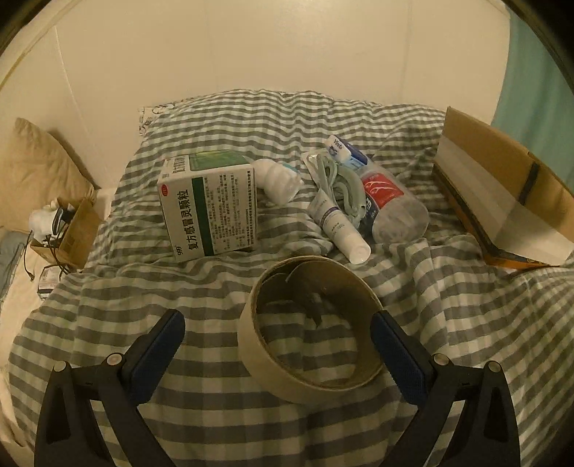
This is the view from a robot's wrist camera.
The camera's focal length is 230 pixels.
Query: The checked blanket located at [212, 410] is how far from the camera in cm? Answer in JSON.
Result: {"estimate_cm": 7.9}
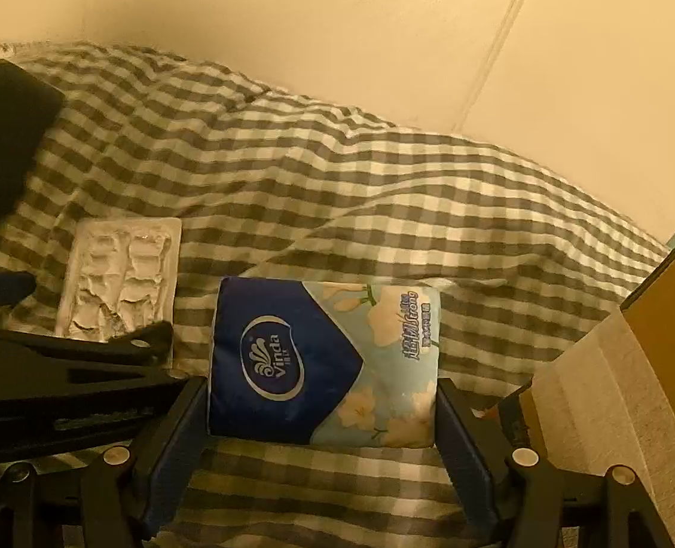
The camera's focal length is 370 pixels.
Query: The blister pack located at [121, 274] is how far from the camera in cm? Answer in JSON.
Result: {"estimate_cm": 17.5}
